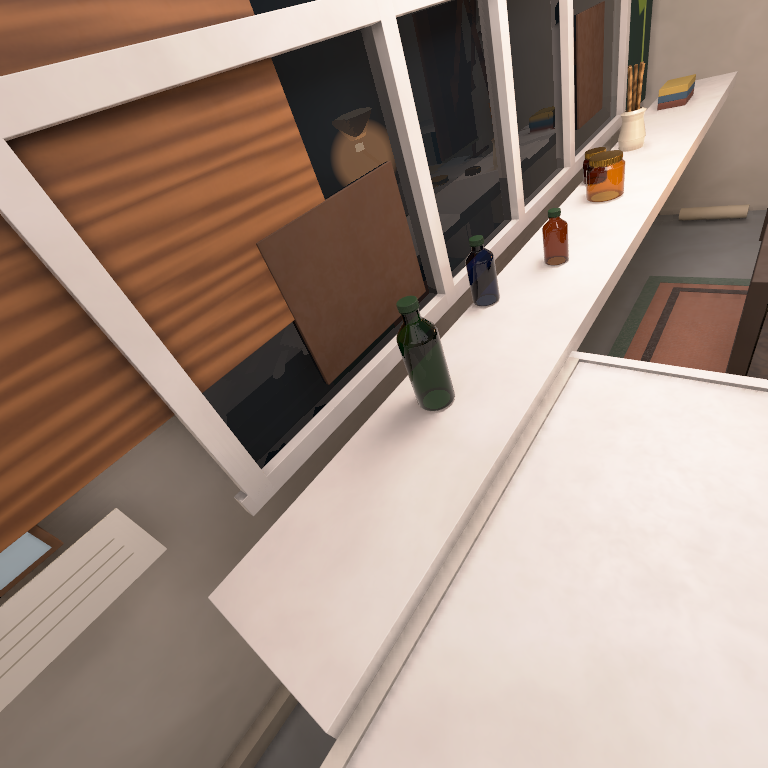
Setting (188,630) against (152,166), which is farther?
(188,630)

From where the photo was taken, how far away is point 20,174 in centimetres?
64.3

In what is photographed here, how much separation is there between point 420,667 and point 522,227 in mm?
1947

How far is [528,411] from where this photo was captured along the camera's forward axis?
95.1cm

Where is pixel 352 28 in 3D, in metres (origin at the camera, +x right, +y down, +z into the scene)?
(-0.082, -0.924, 1.044)

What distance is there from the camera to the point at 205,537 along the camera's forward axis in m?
1.22

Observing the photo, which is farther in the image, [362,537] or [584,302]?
[584,302]

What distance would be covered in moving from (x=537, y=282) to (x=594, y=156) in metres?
0.75

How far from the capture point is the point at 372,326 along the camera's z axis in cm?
137.7

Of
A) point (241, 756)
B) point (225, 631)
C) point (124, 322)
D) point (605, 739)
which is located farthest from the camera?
point (241, 756)

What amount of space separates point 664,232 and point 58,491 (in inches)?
171.59

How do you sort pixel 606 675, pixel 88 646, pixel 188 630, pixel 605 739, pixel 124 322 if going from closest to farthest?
pixel 605 739 < pixel 606 675 < pixel 124 322 < pixel 88 646 < pixel 188 630

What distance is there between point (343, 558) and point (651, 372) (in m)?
0.84

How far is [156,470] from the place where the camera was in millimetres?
1069

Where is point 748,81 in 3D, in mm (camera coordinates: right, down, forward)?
(2621, -2175, 2888)

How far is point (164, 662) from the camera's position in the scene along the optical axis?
120.4 cm

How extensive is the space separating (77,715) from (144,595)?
1.033 ft

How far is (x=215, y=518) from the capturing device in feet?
4.05

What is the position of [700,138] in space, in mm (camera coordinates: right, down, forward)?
(1565, -1214, 1987)

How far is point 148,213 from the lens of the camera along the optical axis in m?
0.81

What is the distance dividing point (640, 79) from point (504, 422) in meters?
1.99

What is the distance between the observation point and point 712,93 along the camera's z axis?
2.33 meters
